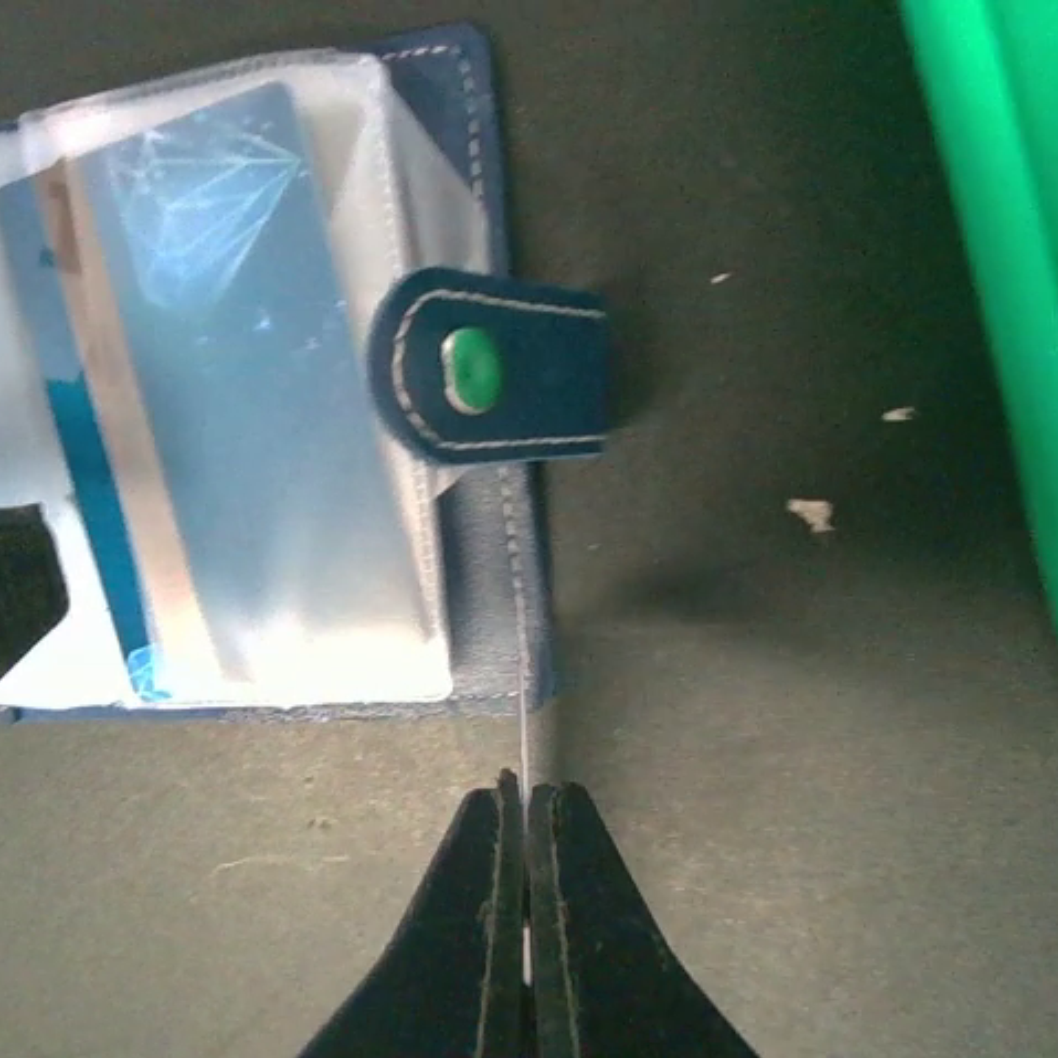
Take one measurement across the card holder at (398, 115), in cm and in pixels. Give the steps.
Actual span ≈ 10.3 cm
Edge pixels: (193, 74), (215, 714)
Span in the image = sqrt((215 - 193)^2 + (714 - 74)^2) = 640 px
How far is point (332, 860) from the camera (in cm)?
15.5
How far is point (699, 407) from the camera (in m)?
0.128
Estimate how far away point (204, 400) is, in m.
0.131
